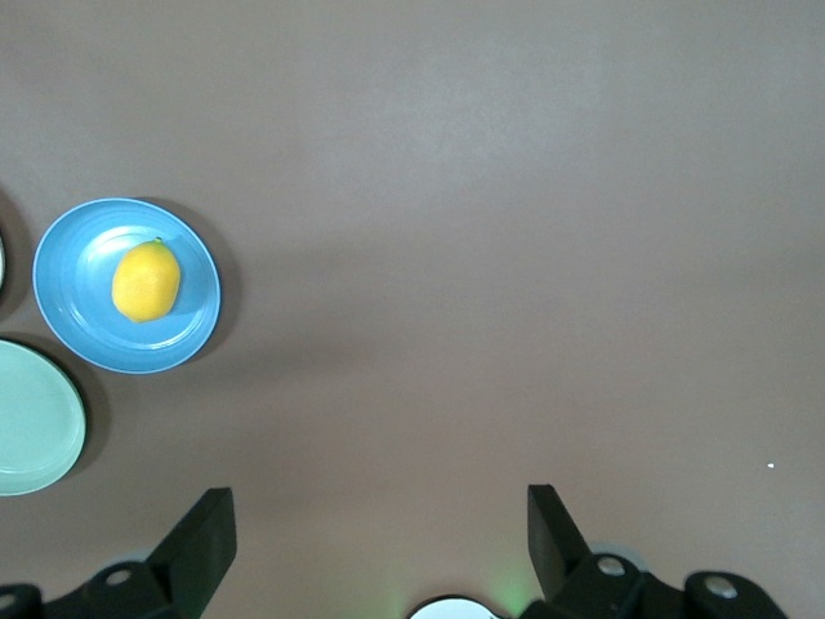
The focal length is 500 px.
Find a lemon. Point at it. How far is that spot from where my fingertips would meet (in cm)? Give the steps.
Where the fingertips would meet: at (382, 493), depth ≈ 16.4 cm
Lemon: at (147, 276), depth ≈ 49.8 cm
Forward = object depth − fingertip depth = 49.8 − 16.4 = 33.4 cm
Right of the fingertips ≈ -25.8 cm
Down from the fingertips ≈ -9.5 cm
Total distance = √(forward² + right² + down²) = √(33.4² + (-25.8)² + (-9.5)²) = 43.3 cm
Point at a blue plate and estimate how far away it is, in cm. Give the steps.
Position in the image: (81, 248)
Edges: (34, 286), (219, 286)
Span in pixels = 219 − 34 = 185 px
Real span ≈ 19.7 cm
Depth = focal length × real span / span in pixels = 500 × 19.7 / 185 = 53.2 cm
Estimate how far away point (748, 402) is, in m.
0.654
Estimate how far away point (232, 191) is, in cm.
55.2
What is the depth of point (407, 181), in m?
0.560
